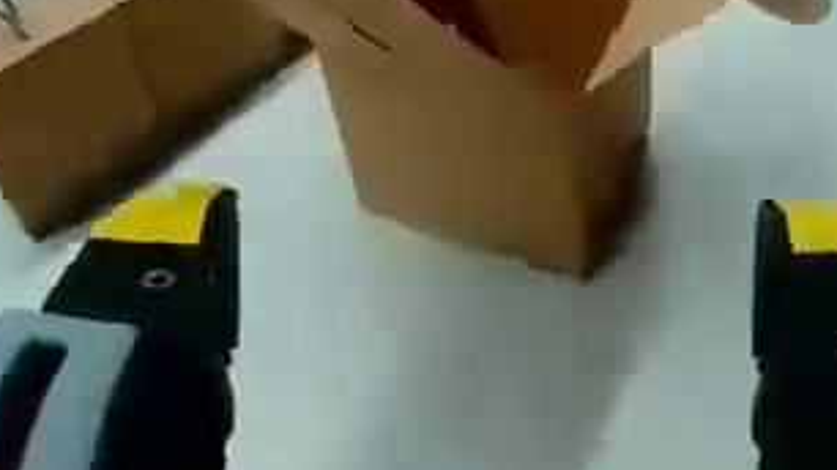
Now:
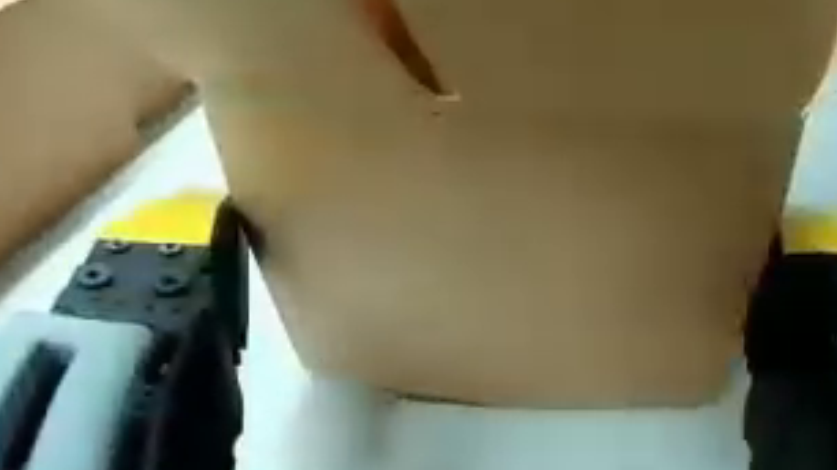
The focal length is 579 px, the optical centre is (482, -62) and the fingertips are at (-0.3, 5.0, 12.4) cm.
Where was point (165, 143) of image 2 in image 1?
[302, 63]
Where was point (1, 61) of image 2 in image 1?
out of view
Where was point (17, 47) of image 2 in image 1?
out of view
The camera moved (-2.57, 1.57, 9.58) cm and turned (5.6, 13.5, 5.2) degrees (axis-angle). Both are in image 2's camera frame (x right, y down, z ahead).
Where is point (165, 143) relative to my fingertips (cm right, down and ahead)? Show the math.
In image 1: (302, 63)
Lens distortion: too large to triangulate
Estimated depth ~ 21.2 cm
Right of the camera ~ -13.7 cm
Down from the camera ~ 8.9 cm
From the fingertips = (right, down, depth) - fingertips = (-13.7, 8.9, 21.2) - (-0.3, 5.0, 12.4) = (-13.4, 3.9, 8.8) cm
If I closed now, would that point be between the fingertips? no
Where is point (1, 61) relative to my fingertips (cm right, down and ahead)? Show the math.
In image 1: out of view, so can't triangulate
Estimated depth ~ 14.8 cm
Right of the camera ~ -17.0 cm
Down from the camera ~ 4.3 cm
From the fingertips = (right, down, depth) - fingertips = (-17.0, 4.3, 14.8) - (-0.3, 5.0, 12.4) = (-16.7, -0.7, 2.4) cm
If I closed now, would that point be between the fingertips? no
